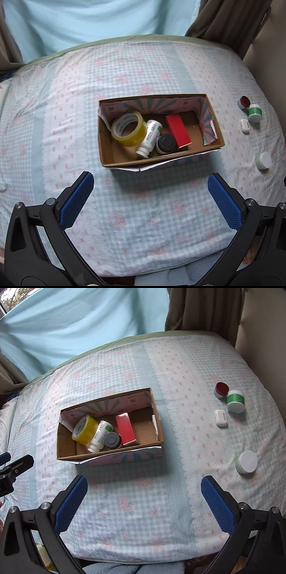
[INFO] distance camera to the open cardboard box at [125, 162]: 29 centimetres
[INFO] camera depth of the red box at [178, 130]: 38 centimetres
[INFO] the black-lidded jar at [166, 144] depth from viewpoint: 36 centimetres
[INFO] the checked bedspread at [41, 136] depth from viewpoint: 39 centimetres
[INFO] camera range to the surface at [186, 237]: 32 centimetres
